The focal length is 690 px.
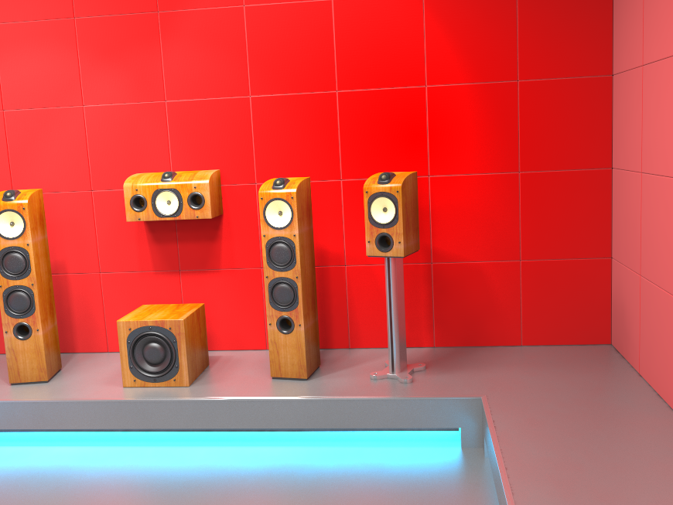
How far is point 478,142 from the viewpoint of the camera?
380 cm

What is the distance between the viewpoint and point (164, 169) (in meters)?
4.03

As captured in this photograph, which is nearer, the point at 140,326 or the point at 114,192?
the point at 140,326

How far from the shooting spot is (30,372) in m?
3.75

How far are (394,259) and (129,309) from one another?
175 cm

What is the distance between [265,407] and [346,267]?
1011 mm

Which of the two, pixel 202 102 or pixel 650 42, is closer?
pixel 650 42

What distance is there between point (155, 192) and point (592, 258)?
8.11 ft

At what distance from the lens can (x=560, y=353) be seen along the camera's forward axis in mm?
3787

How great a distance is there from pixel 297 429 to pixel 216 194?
1.38m

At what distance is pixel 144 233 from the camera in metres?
4.11

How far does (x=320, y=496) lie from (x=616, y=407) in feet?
4.42

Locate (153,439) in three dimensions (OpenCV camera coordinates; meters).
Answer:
(-0.94, 0.96, 3.56)

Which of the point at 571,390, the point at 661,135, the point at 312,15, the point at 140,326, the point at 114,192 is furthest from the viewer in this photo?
the point at 114,192

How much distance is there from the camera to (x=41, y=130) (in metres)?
4.08

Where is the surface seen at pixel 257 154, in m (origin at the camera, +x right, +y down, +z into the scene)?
(-0.45, -0.57, 3.95)

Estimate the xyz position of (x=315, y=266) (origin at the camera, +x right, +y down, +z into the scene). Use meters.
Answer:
(-0.12, 0.08, 4.02)

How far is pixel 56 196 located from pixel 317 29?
185 centimetres

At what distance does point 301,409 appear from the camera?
10.9 ft

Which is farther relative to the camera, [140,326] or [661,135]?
[140,326]

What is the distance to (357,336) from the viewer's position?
4066 millimetres

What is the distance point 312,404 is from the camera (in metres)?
3.32

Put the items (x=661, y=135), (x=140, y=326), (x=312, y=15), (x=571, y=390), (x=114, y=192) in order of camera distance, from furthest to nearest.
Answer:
(x=114, y=192)
(x=312, y=15)
(x=140, y=326)
(x=571, y=390)
(x=661, y=135)
